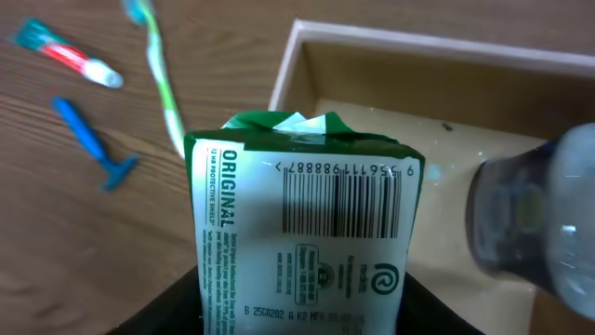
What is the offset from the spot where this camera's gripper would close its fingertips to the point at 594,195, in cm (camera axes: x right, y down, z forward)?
(11.0, -2.4, 1.5)

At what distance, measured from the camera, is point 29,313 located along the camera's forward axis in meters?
0.28

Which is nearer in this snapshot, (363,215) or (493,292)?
(363,215)

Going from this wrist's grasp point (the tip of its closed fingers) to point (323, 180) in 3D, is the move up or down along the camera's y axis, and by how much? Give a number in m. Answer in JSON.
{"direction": "up", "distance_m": 0.032}

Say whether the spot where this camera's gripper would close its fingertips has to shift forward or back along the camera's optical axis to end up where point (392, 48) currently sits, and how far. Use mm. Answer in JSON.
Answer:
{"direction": "forward", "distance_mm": 62}

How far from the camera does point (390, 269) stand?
0.226 ft

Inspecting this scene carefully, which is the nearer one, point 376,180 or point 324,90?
point 376,180

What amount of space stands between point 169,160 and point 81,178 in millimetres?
95

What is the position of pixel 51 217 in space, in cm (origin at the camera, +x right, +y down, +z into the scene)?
(-23.6, 4.9, 28.9)

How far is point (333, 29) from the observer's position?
0.527ft

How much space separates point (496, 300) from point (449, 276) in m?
0.03

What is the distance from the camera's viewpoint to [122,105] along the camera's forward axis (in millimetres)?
298

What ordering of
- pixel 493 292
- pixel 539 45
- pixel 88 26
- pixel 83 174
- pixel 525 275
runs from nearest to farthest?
pixel 525 275 < pixel 493 292 < pixel 539 45 < pixel 83 174 < pixel 88 26

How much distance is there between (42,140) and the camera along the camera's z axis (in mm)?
307

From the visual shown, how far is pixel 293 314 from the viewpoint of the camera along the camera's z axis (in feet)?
0.23

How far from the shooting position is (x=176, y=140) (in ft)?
0.90

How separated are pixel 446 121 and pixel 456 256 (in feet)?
0.34

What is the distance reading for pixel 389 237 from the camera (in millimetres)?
68

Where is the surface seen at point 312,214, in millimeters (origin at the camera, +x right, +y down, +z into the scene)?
(4, 11, 68)

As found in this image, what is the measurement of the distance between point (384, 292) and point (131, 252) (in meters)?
0.26

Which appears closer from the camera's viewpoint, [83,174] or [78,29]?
[83,174]

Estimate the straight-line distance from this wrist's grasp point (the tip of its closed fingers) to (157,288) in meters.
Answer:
0.21

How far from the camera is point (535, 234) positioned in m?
0.14

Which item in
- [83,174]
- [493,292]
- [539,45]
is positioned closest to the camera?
[493,292]

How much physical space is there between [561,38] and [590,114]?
0.10 metres

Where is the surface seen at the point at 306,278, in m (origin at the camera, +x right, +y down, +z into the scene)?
(0.003, 0.026, 0.070)

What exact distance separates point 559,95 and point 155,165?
29.8 cm
